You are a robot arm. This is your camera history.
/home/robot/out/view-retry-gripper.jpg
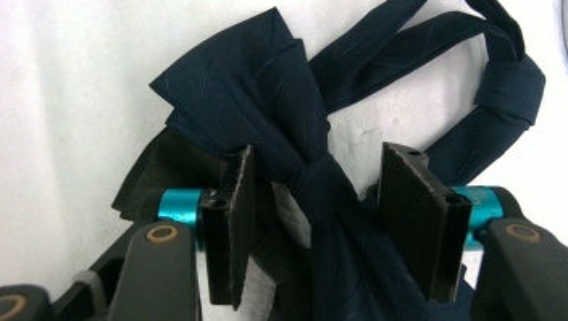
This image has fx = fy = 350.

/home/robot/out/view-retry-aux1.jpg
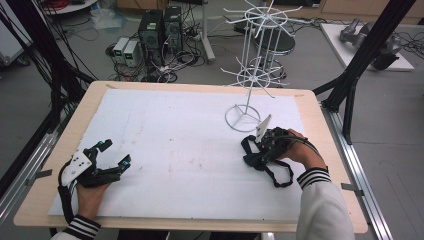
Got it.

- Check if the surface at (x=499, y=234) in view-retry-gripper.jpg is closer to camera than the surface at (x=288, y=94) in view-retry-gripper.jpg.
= yep
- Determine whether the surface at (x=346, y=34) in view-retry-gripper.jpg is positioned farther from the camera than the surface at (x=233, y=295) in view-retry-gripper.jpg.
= yep
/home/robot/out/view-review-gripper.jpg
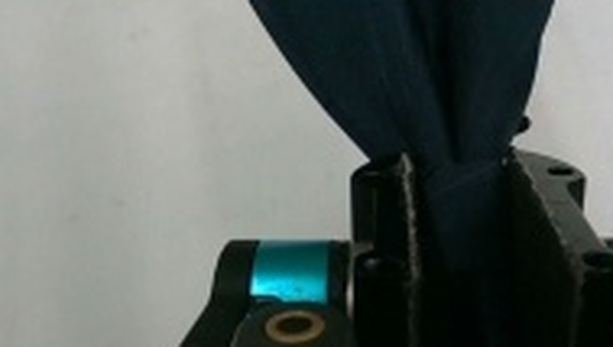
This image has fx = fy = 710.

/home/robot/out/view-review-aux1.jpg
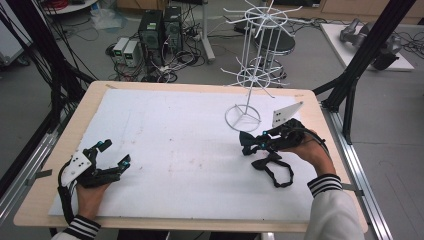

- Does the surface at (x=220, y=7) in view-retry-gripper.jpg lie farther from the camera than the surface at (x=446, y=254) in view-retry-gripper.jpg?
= yep
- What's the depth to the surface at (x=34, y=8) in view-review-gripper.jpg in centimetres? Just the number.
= 25.7
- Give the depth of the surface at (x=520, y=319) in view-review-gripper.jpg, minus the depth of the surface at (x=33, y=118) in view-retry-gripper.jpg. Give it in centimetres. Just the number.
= -2.5
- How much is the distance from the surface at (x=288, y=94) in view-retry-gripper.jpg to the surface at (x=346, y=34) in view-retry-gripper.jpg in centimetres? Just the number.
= 3.5
